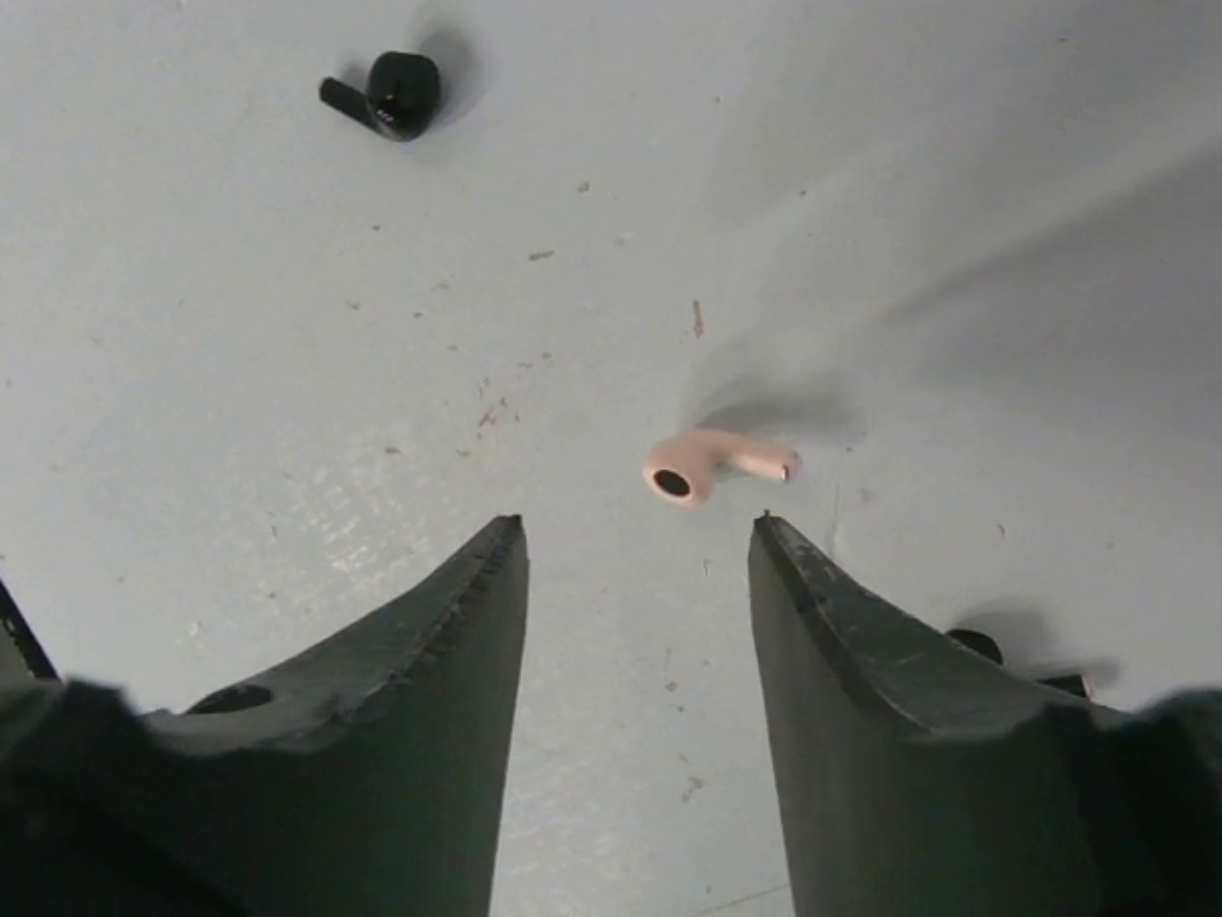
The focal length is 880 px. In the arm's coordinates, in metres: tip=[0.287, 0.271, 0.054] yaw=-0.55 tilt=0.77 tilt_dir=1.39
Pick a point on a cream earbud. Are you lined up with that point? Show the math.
Cream earbud: pixel (686, 460)
Spot straight below the gripper: (694, 486)
Gap right in the picture ≈ -0.002 m
Gap up in the picture ≈ 0.006 m
Picture right, in the arm's axes = (cos(yaw), sin(yaw)) = (cos(-0.55), sin(-0.55)) = (0.853, -0.523)
Picture up, in the arm's axes = (-sin(yaw), cos(yaw)) = (0.523, 0.853)
Move = gap right × picture right + gap up × picture up = -0.002 × (0.853, -0.523) + 0.006 × (0.523, 0.853) = (0.001, 0.006) m
New position = tip + move = (0.287, 0.271) + (0.001, 0.006) = (0.288, 0.277) m
Distance to move = √(0.001² + 0.006²) = 0.006 m
Lined up (within 0.02 m)? 0.006 < 0.02, so yes
